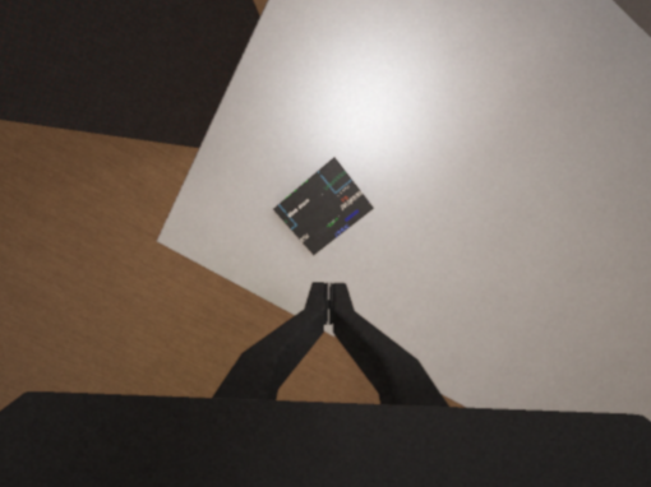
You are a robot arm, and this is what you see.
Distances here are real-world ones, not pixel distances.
d(the spot at (226, 40), the spot at (649, 409)) = 137.6 cm.
the box at (323, 207) depth value = 31.5 cm.
nearer the camera, the spot at (318, 107) or the spot at (649, 409) = The spot at (318, 107).
the spot at (96, 348) z distance from camera = 144.1 cm.
farther from lens, the spot at (176, 52) or the spot at (424, 339) = The spot at (176, 52).
the spot at (420, 80) camera range = 30.4 cm.
depth at the spot at (226, 40) = 85.6 cm.
